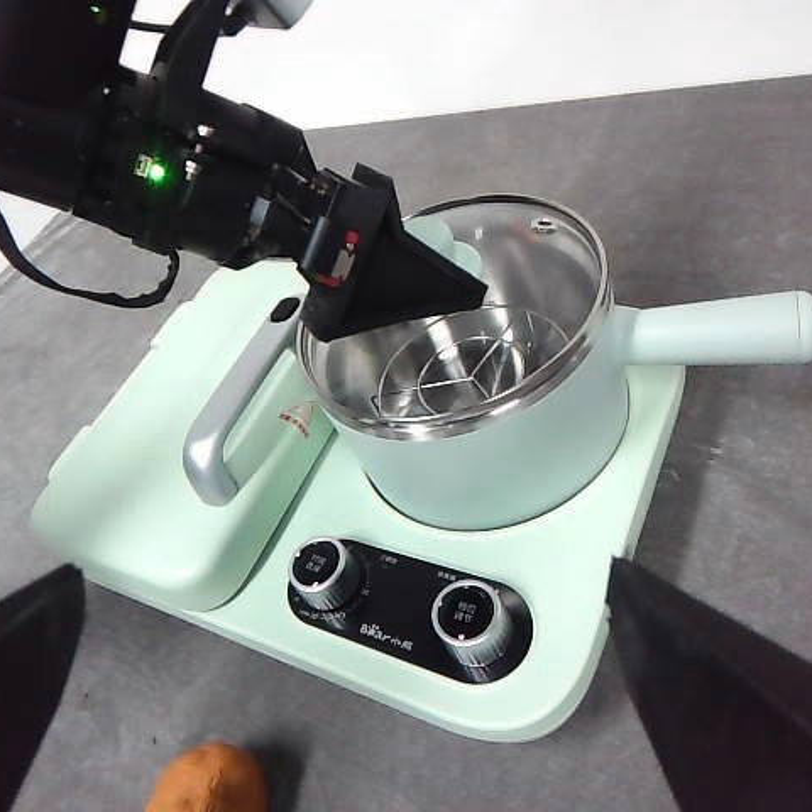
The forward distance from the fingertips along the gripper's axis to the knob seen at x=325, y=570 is 22.6 centimetres.
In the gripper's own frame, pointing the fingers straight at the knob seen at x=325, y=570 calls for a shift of 1.0 centimetres left and 14.7 centimetres down.
